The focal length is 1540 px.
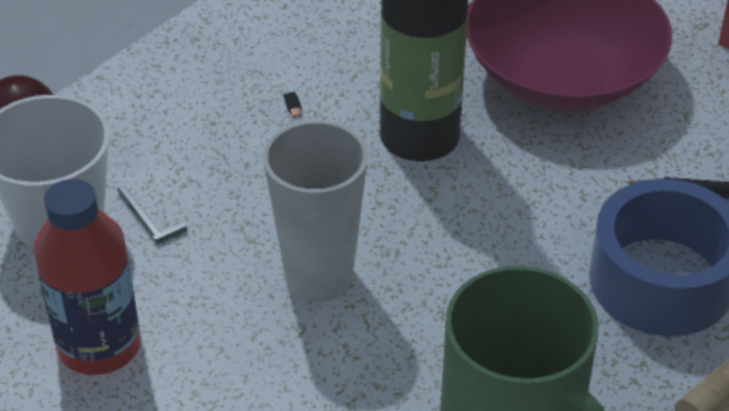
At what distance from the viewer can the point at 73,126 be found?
106.4 cm

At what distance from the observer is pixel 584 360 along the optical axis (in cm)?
85.3

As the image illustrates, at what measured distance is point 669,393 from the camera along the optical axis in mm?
972

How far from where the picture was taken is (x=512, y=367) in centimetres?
96.7

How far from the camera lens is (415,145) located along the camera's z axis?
111.1 cm

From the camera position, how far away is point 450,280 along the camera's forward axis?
104.0 centimetres

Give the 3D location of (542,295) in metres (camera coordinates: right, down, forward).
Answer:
(0.106, 0.054, 0.913)

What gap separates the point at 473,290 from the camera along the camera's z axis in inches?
35.46

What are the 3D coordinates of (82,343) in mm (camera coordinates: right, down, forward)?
(-176, 86, 961)

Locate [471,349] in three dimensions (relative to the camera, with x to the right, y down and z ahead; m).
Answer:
(0.066, 0.089, 0.942)

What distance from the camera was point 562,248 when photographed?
106.1cm

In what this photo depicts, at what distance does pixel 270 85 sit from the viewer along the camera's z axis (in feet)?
3.873
